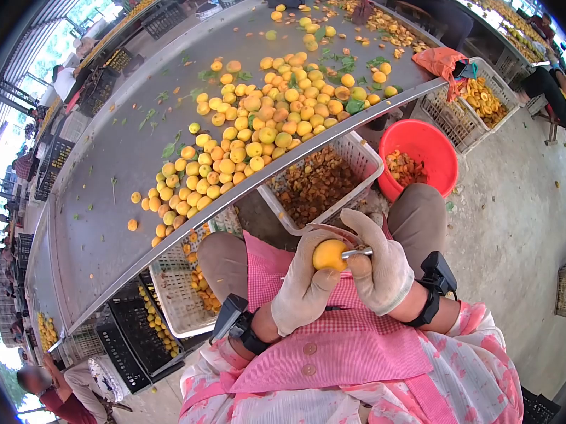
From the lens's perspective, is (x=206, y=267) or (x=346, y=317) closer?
(x=346, y=317)

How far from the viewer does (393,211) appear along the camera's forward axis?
486mm

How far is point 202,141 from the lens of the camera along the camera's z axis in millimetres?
559

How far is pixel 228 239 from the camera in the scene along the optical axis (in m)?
0.537

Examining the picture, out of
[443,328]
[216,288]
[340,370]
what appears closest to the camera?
[340,370]

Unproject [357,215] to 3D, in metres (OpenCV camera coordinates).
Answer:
(0.076, 0.003, 0.213)

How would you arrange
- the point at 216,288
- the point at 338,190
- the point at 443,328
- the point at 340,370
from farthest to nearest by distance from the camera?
1. the point at 338,190
2. the point at 216,288
3. the point at 443,328
4. the point at 340,370

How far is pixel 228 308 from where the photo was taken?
0.872 ft

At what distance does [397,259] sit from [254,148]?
389 mm

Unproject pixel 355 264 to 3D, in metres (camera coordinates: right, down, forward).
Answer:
(0.071, 0.052, 0.202)

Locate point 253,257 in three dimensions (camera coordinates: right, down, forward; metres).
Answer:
(-0.073, 0.110, 0.523)

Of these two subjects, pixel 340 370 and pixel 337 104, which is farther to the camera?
pixel 337 104

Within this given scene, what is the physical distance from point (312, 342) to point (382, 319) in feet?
0.358

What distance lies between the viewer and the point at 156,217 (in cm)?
61.5

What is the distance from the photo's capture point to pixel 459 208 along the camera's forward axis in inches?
30.11

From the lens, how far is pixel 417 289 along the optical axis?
9.03 inches

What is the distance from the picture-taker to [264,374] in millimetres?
209

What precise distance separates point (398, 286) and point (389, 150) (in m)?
0.756

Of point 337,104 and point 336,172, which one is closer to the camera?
point 337,104

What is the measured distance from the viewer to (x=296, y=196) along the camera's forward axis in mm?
871

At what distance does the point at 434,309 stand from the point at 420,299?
2.8cm

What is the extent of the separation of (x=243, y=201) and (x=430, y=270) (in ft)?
2.802

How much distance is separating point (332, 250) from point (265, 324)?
13.3cm
